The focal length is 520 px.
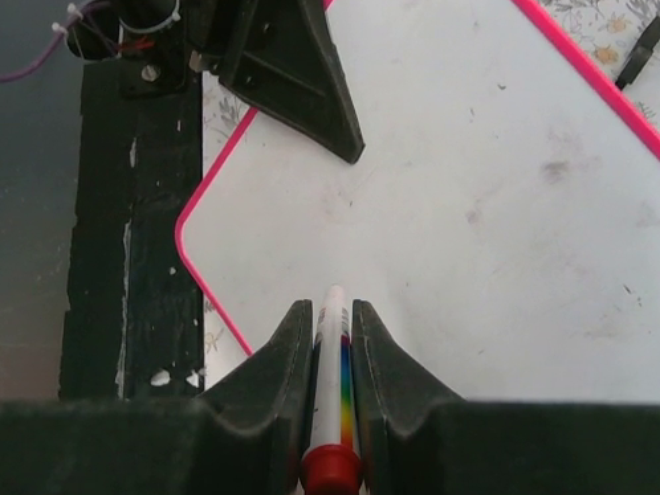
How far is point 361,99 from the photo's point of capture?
0.26 metres

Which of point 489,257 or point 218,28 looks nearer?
point 489,257

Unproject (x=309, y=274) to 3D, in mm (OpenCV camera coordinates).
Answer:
(-12, 16, 304)

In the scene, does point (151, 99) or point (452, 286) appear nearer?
point (452, 286)

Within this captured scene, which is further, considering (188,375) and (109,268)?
(109,268)

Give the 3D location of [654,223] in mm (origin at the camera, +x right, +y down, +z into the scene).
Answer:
(128, -10, 202)

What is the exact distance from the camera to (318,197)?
0.29 meters

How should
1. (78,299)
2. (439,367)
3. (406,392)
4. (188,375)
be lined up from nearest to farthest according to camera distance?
1. (406,392)
2. (439,367)
3. (188,375)
4. (78,299)

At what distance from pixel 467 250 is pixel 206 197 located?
0.18m

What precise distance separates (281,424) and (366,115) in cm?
21.4

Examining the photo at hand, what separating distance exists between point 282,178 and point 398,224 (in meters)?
0.08

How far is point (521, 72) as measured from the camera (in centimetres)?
21.5

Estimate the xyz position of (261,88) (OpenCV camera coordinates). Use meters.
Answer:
(-0.037, -0.086, 0.280)

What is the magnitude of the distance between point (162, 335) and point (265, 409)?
383 mm

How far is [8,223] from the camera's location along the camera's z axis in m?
0.49

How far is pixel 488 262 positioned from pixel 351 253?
0.07 metres

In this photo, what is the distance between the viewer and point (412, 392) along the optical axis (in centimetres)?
8.5

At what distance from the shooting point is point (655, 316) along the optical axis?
20.7cm

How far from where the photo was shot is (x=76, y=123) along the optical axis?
20.59 inches

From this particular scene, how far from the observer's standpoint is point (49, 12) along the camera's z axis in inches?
22.95

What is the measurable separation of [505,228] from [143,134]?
1.284ft

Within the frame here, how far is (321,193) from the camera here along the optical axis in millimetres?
287

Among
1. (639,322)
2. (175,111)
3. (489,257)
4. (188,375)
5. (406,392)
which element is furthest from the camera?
(175,111)
